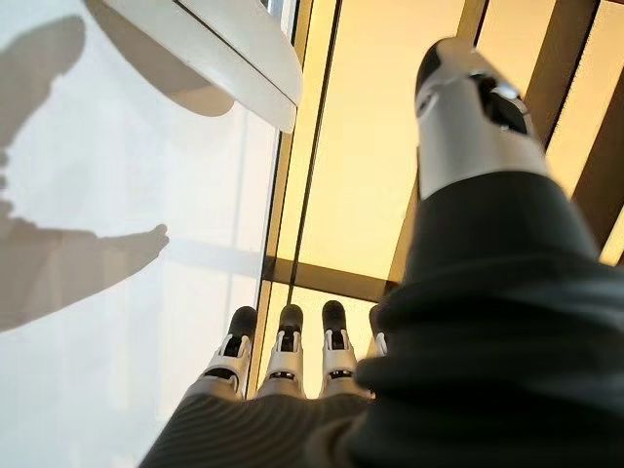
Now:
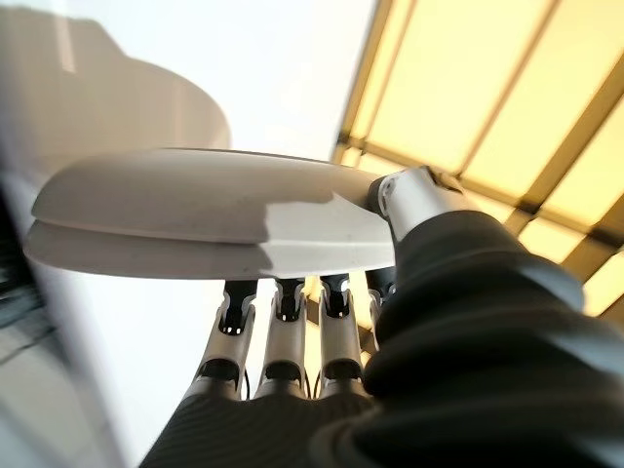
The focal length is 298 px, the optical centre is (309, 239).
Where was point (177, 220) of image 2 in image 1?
out of view
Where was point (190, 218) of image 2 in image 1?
out of view
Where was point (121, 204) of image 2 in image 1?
out of view
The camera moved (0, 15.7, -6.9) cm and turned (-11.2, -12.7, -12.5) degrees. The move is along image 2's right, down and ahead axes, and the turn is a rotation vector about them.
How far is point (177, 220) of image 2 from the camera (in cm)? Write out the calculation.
Same point in image 1: out of view, so can't triangulate
Depth ~ 10.5 cm
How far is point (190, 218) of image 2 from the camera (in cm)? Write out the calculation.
Same point in image 1: out of view, so can't triangulate
Depth ~ 10.5 cm
